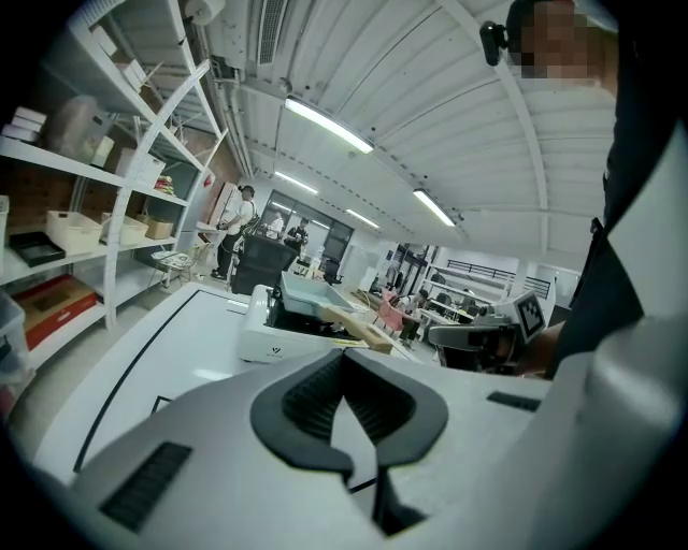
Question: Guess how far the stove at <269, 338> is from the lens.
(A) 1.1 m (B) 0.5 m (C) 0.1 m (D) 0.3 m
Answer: D

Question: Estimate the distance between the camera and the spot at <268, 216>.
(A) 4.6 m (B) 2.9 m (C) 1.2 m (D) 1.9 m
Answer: A

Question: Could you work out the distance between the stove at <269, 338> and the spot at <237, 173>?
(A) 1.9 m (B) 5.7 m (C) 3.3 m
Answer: B

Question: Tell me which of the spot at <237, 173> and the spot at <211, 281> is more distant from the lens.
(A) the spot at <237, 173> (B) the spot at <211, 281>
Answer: A

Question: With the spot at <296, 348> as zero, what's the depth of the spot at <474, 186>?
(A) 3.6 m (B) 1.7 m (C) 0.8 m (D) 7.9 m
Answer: B

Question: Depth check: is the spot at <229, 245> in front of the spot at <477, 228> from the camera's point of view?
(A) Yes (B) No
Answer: A

